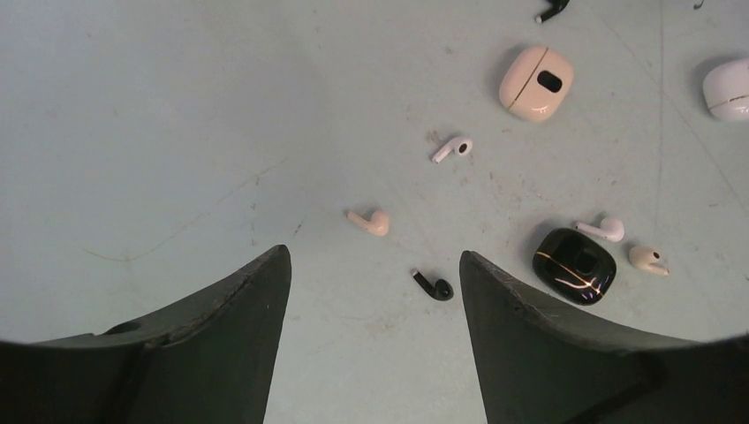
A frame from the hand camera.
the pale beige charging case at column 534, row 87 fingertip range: 19.7 cm.
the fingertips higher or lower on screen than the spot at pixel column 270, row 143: Lower.
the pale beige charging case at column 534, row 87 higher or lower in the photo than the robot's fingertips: Higher.
